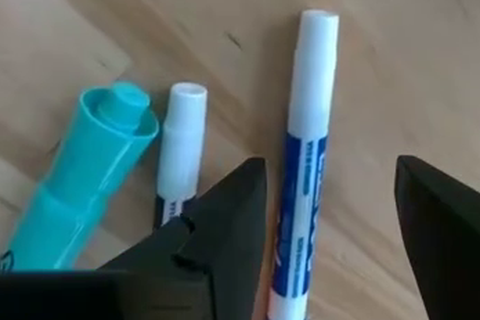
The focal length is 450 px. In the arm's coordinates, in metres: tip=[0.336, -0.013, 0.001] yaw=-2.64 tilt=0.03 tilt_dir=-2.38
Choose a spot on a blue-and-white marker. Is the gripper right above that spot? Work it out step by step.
Blue-and-white marker: at (303, 180)
Where the gripper would land: (332, 157)
Offset right in the picture ≈ -0.008 m
Offset up in the picture ≈ -0.002 m
Picture right, in the arm's axes = (cos(yaw), sin(yaw)) = (cos(-2.64), sin(-2.64)) = (-0.877, -0.481)
Picture up, in the arm's axes = (-sin(yaw), cos(yaw)) = (0.481, -0.877)
Move = offset right · picture right + offset up · picture up = -0.008 · (-0.877, -0.481) + (-0.002) · (0.481, -0.877) = (0.006, 0.006) m
New position = tip + move = (0.336, -0.013) + (0.006, 0.006) = (0.342, -0.007) m
Distance to move = √(0.006² + 0.006²) = 0.008 m
Lined up (within 0.02 m)? 0.008 < 0.02, so yes
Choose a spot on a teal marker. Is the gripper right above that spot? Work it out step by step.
Teal marker: at (69, 187)
Where the gripper would land: (332, 157)
Offset right in the picture ≈ -0.062 m
Offset up in the picture ≈ 0.001 m
Picture right, in the arm's axes = (cos(yaw), sin(yaw)) = (cos(-2.64), sin(-2.64)) = (-0.877, -0.481)
Picture up, in the arm's axes = (-sin(yaw), cos(yaw)) = (0.481, -0.877)
Move = offset right · picture right + offset up · picture up = -0.062 · (-0.877, -0.481) + 0.001 · (0.481, -0.877) = (0.055, 0.029) m
New position = tip + move = (0.336, -0.013) + (0.055, 0.029) = (0.391, 0.016) m
Distance to move = √(0.055² + 0.029²) = 0.062 m
Lined up (within 0.02 m)? 0.062 ≥ 0.02, so no
